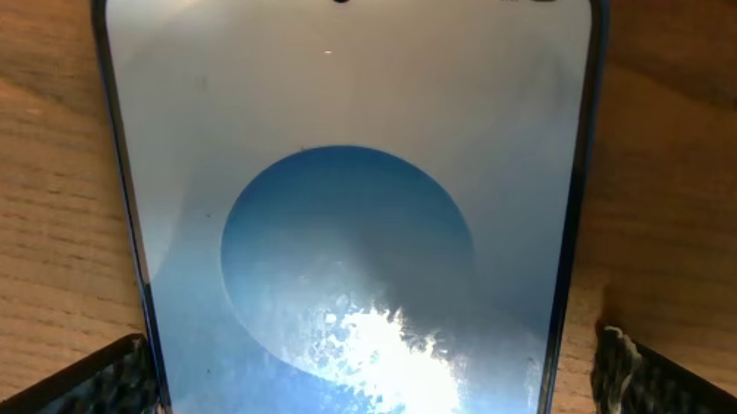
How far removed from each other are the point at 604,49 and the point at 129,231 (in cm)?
8.7

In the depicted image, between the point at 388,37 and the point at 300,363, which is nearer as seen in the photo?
the point at 388,37

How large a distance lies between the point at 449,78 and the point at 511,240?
30mm

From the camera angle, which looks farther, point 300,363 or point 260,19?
point 300,363

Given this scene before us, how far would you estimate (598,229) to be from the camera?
0.085 meters

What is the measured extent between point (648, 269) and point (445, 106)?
0.163 ft

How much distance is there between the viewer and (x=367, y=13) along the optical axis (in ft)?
0.235

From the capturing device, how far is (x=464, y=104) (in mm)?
76

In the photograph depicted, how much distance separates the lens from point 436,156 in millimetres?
79

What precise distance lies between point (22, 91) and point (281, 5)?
4.9 cm

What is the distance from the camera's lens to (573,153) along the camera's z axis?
78mm

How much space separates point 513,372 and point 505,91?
0.054 meters

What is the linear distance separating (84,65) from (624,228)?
0.323ft

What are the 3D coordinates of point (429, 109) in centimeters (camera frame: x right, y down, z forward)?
(1.0, -1.6, 7.6)

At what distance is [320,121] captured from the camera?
0.077 meters

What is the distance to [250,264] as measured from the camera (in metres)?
0.087

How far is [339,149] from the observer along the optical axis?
0.079 meters

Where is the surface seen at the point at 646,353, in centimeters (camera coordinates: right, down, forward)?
(5.1, 2.7, 8.5)

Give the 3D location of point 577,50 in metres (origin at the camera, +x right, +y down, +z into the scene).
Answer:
(0.033, -0.024, 0.073)

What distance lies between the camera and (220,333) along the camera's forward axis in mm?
92
